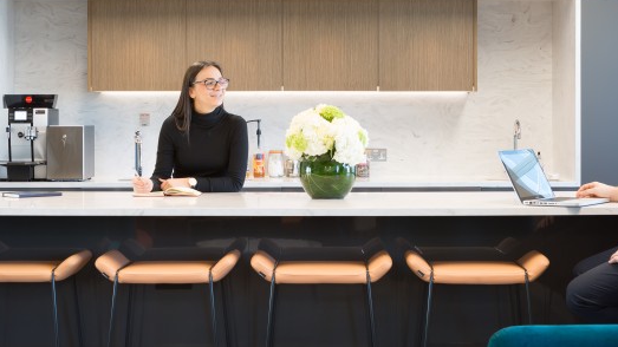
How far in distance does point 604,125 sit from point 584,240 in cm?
225

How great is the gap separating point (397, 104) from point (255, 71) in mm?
1015

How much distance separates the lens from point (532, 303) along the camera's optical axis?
3.54m

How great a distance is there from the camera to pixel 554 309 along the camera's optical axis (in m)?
3.55

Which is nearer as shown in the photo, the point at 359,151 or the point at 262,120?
the point at 359,151

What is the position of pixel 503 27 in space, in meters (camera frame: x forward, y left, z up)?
(6.14, -1.33, 0.99)

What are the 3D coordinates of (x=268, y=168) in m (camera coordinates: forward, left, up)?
(6.06, 0.27, 0.04)

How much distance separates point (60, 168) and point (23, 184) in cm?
26

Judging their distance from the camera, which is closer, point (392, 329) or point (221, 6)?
point (392, 329)

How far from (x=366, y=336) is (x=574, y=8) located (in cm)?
296

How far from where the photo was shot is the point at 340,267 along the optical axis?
327 centimetres

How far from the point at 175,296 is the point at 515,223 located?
1.35m

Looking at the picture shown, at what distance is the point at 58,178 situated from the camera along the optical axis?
223 inches

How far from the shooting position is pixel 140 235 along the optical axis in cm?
356

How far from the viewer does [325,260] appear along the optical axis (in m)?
3.51

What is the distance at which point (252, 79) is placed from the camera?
232 inches

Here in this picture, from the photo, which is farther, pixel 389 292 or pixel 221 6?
pixel 221 6

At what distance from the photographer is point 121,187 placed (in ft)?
18.4

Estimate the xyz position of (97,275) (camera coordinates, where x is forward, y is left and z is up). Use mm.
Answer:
(3592, 825, -399)

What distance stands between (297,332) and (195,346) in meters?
0.40

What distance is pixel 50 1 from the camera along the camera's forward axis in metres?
6.17
